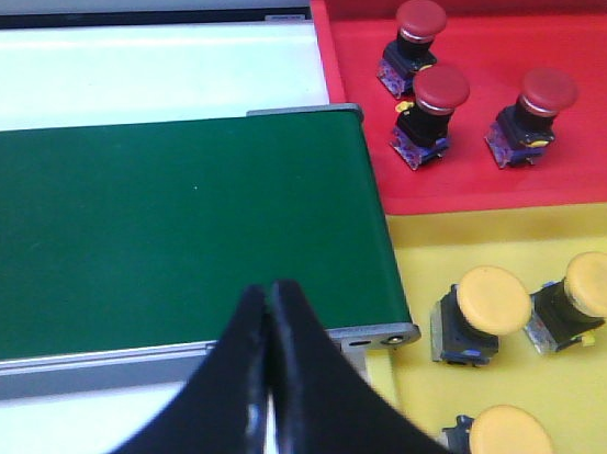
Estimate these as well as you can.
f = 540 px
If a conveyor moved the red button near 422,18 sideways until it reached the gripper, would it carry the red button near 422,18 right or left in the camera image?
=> Left
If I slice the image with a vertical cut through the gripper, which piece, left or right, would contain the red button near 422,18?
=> Right
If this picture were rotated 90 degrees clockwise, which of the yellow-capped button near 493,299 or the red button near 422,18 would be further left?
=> The yellow-capped button
